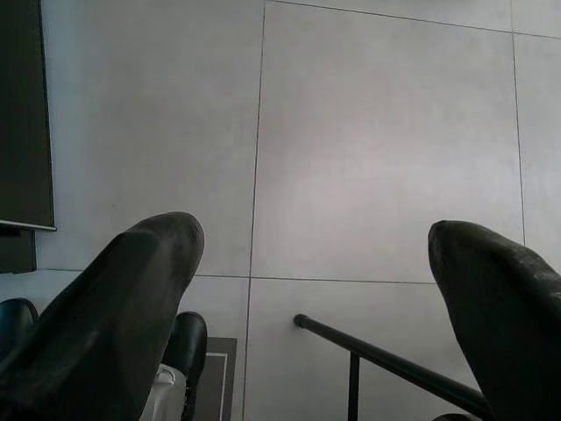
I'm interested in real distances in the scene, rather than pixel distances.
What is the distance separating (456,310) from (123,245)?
0.079 m

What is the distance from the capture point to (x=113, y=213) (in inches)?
24.78

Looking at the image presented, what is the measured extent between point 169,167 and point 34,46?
0.313 metres

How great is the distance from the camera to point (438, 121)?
0.732 meters

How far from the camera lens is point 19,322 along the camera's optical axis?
59.9cm

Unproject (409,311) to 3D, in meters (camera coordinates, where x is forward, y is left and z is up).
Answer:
(0.702, -0.256, -0.208)

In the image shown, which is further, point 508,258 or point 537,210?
point 537,210

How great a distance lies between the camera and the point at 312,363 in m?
0.664

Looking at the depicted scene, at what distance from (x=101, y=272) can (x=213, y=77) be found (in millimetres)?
666

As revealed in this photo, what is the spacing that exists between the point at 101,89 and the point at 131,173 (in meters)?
0.163

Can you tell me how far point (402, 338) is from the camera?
693 mm

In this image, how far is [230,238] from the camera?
65.4 cm

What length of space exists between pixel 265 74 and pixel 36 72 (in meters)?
0.406

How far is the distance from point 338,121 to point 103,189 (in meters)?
0.456

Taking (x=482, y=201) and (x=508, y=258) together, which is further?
(x=482, y=201)

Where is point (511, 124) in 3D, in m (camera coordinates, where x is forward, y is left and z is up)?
(0.757, -0.494, 0.175)

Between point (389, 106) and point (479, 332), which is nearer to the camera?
point (479, 332)

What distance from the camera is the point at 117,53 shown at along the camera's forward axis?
65.0 cm

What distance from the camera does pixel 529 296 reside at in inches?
2.48

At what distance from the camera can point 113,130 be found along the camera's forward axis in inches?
25.12

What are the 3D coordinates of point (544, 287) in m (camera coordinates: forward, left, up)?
(0.063, -0.047, -0.014)
